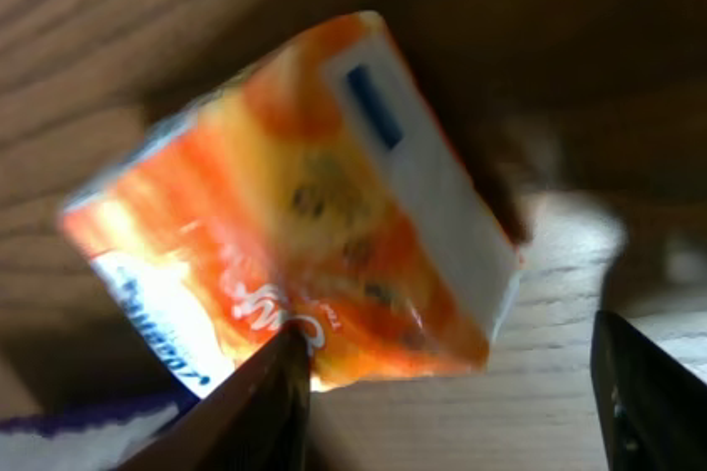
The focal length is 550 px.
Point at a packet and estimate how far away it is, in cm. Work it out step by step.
Pixel: (292, 210)
Endpoints: (205, 98), (383, 378)
Apparent span = √((383 - 205)² + (378 - 98)²) = 332 px
True span ≈ 4.9 cm
Depth = focal length · true span / apparent span = 550 · 4.9 / 332 = 8.1 cm
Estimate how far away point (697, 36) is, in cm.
7.4
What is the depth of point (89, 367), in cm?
17.9
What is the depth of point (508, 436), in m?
0.120
